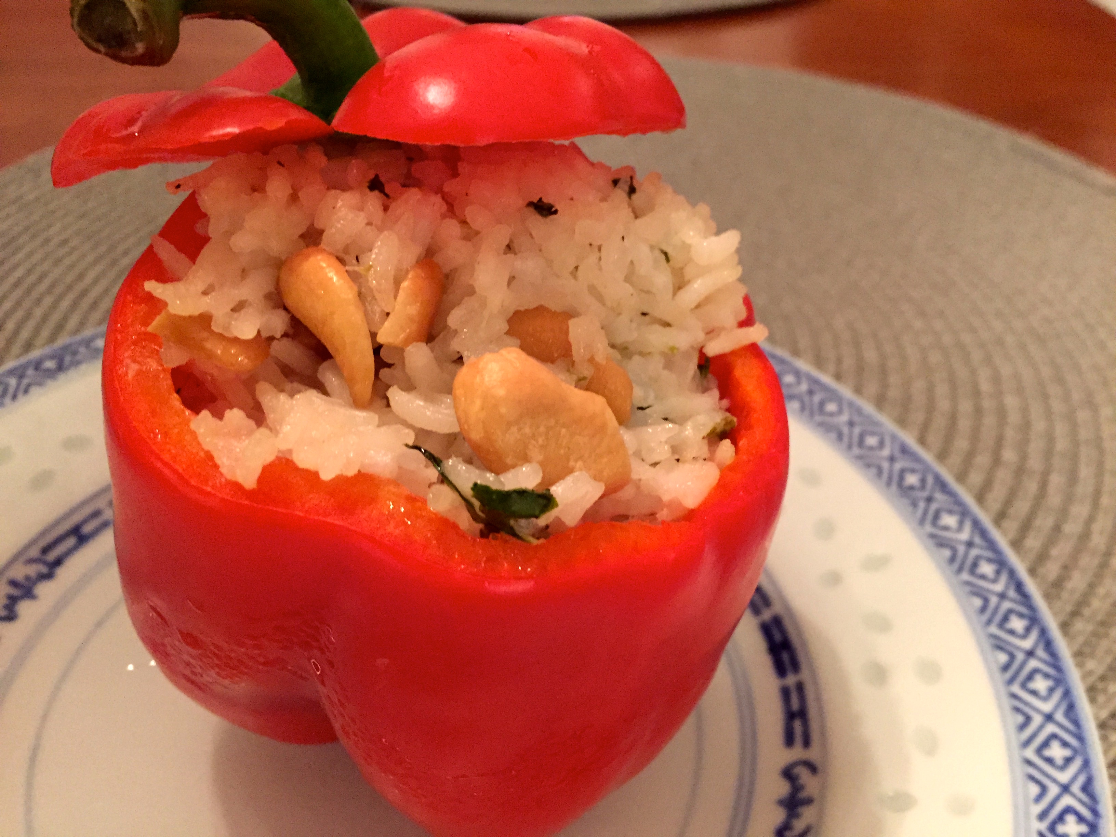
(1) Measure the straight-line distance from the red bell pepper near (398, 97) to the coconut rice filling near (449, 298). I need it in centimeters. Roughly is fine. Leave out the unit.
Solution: 3
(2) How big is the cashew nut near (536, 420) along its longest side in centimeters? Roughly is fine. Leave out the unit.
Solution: 2
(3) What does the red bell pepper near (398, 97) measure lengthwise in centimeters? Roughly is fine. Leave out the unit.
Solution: 7
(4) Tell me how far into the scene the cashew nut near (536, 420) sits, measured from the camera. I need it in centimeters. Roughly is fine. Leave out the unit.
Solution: 16
